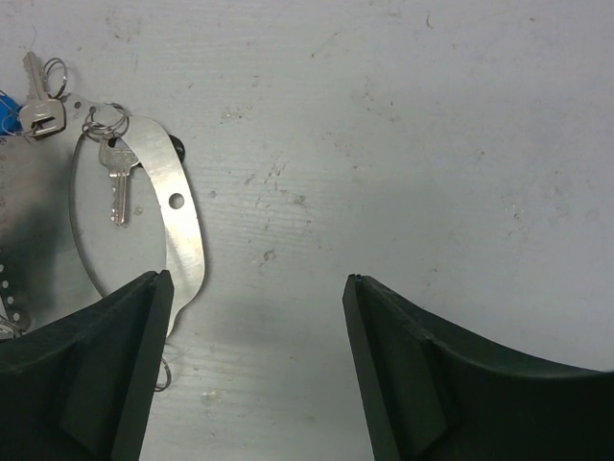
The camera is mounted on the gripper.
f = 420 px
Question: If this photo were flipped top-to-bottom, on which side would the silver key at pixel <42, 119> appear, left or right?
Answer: left

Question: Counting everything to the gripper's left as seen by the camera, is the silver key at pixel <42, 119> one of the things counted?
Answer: yes

